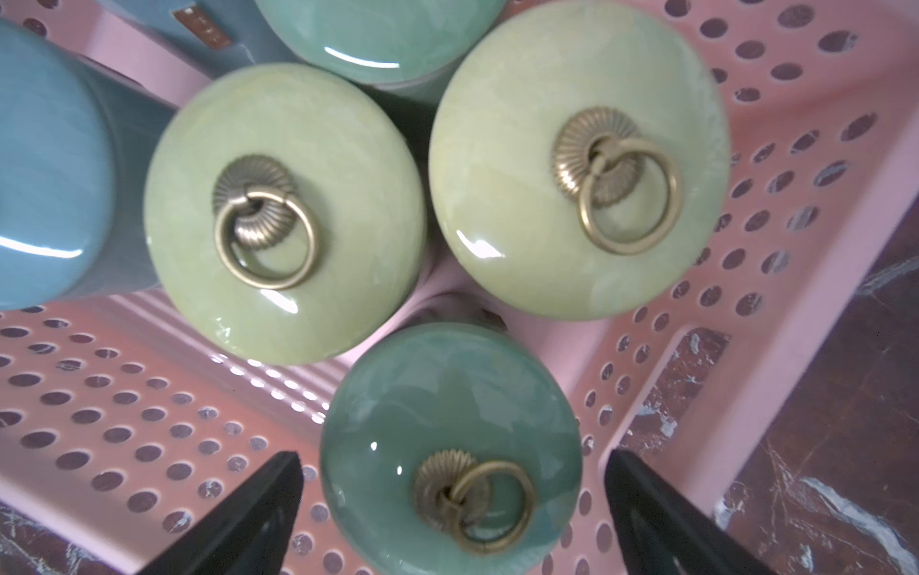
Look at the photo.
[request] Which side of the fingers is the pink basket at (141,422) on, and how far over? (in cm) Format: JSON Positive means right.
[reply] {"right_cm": -13.9}
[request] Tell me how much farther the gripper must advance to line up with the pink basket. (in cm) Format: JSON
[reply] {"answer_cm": 3.9}
